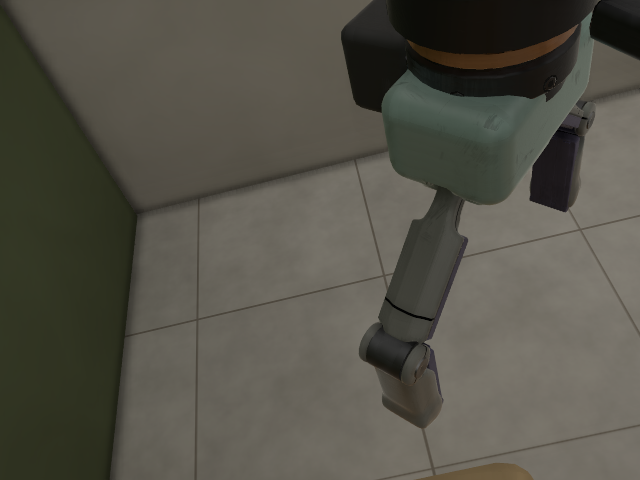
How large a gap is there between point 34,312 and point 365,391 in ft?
2.342

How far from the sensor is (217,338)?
60.75 inches

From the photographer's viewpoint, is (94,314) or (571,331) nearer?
(571,331)

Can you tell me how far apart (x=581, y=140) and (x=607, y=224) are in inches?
56.59

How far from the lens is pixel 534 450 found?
120.4 cm

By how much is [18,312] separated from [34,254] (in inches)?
5.97

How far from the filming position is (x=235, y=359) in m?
1.491

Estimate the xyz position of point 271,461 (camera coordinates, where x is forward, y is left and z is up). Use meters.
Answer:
(1.305, 0.104, -0.473)

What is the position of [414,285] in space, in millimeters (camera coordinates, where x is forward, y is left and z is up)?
(162, -25, -12)

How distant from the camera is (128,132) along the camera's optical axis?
1690 mm

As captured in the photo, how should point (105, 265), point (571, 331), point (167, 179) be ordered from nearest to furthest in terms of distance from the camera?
point (571, 331)
point (105, 265)
point (167, 179)

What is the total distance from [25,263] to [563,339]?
1147 millimetres

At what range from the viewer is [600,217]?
60.29 inches

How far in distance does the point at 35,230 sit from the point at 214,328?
1.620ft

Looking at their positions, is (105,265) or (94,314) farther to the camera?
(105,265)

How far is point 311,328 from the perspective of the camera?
1.502m

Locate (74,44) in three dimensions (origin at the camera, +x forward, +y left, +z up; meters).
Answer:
(1.484, 0.596, 0.475)

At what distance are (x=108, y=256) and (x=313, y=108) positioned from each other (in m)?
0.688

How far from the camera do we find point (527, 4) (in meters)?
0.115

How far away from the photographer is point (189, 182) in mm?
1850

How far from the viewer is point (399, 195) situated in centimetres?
172.9

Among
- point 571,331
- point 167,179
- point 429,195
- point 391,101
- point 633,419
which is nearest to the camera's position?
point 391,101

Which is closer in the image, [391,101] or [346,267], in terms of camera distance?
[391,101]
